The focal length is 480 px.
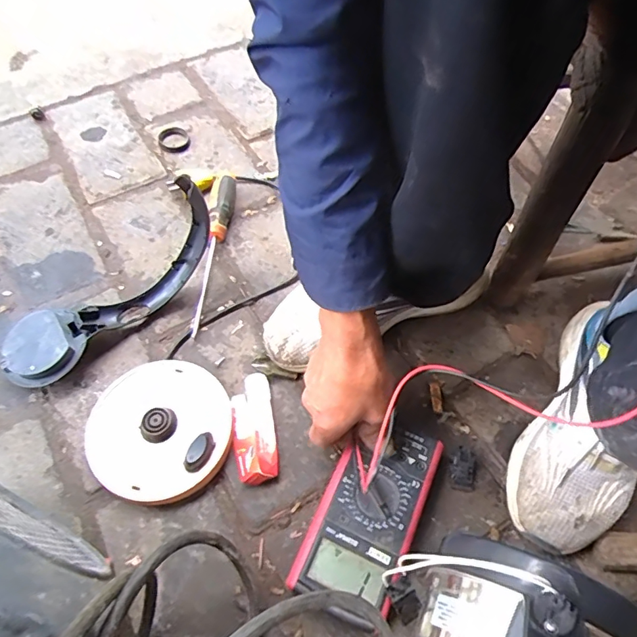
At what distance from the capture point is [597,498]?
44.4cm

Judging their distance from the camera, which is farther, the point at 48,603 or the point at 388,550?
the point at 388,550

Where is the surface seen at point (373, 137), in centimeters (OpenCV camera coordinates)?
(3.6, -12.1, 31.8)

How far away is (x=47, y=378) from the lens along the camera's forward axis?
0.511m

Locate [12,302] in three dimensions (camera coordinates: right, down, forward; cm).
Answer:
(-38.6, -2.1, 60.0)

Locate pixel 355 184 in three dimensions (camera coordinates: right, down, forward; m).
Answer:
(0.026, -0.092, 0.327)

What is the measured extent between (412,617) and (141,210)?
0.584 m

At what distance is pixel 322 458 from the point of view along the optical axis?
0.500 meters

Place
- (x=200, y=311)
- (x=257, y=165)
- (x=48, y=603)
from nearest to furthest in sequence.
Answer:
1. (x=48, y=603)
2. (x=200, y=311)
3. (x=257, y=165)

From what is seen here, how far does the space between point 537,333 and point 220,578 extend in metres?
0.444

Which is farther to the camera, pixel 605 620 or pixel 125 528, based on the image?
pixel 125 528

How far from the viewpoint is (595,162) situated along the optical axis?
1.382ft

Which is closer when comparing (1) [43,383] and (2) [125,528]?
(2) [125,528]

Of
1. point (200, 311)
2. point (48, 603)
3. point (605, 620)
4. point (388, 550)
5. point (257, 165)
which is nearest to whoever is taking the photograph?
point (48, 603)

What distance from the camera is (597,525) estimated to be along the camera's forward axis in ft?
1.450

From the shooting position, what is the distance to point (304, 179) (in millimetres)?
331

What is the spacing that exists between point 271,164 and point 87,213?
0.275 m

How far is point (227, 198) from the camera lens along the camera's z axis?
0.648m

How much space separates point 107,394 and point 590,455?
0.481 metres

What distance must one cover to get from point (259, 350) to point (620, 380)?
0.354 metres

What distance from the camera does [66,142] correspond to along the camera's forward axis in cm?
76.0

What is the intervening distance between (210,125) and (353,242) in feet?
1.743

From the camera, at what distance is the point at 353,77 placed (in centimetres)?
29.4
